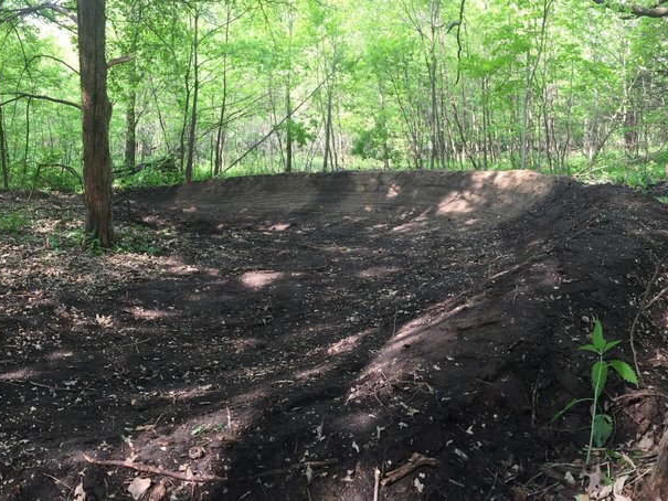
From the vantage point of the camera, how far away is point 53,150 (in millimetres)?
22917

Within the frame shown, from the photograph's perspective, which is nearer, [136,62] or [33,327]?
[33,327]

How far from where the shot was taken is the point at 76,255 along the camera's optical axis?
8.07 meters

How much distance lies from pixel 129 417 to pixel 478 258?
572cm

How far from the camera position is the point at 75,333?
5.37 m

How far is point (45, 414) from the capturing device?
369 cm

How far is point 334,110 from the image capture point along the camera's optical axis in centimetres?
2708

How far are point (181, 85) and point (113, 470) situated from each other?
61.5 feet

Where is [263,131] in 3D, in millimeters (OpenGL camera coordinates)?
(-4932, 8347, -37852)

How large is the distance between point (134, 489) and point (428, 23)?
17.5m

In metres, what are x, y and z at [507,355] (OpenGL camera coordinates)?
(1.07, -0.65, -3.26)

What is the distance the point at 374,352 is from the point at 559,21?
1233 centimetres

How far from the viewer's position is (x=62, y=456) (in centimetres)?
292

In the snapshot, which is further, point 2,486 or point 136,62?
point 136,62

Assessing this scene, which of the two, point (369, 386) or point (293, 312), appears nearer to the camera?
point (369, 386)

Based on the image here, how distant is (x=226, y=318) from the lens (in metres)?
6.29

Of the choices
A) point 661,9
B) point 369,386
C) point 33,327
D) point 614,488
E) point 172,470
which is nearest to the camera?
point 614,488

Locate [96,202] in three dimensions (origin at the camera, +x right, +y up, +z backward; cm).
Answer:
(-369, 75, -851)

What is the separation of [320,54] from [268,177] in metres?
5.46

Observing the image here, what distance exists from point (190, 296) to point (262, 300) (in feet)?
3.16

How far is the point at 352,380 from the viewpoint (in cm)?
361

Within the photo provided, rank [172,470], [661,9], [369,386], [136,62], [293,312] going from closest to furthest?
[172,470]
[369,386]
[293,312]
[661,9]
[136,62]

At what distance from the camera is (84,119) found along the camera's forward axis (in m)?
8.32
